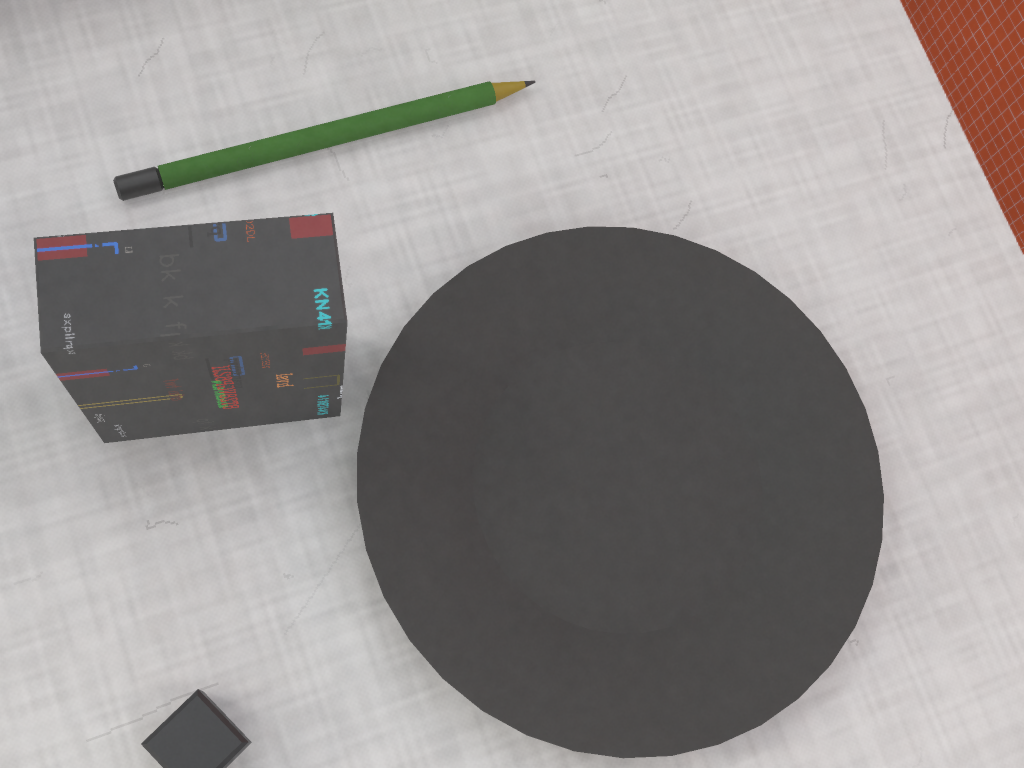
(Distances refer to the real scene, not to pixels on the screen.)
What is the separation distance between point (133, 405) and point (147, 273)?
0.06 m

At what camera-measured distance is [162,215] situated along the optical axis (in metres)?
0.40

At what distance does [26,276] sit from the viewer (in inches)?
15.22

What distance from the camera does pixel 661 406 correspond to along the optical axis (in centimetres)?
40.3

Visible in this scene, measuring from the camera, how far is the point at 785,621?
1.251ft

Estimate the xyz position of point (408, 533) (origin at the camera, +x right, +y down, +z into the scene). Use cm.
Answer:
(-3.1, 4.5, 37.0)

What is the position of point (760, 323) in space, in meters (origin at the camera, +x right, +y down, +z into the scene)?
(0.083, -0.020, 0.407)

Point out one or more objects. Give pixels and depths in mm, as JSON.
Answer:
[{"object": "pen", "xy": [312, 138], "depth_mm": 407}, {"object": "cube", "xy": [196, 736], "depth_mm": 337}]

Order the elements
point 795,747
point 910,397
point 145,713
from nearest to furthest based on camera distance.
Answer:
point 145,713 < point 795,747 < point 910,397

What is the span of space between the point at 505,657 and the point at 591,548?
46mm

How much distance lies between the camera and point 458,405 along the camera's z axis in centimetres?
38.8

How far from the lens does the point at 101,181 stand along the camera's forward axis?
399 millimetres

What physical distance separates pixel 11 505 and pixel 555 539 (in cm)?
16.6

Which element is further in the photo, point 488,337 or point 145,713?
point 488,337

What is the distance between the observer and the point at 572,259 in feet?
1.32

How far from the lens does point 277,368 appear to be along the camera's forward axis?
0.33 metres

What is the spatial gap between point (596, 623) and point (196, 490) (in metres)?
0.13

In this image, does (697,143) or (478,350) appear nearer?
(478,350)
